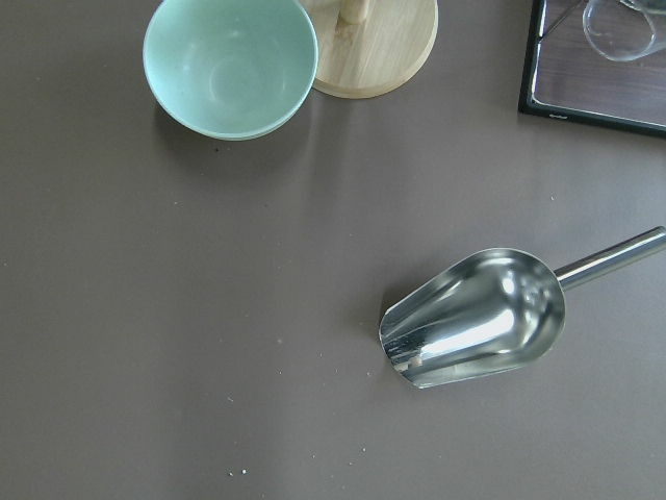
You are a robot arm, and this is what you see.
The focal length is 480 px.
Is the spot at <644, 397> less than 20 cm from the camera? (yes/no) no
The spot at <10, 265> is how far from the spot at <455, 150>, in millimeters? 397 mm
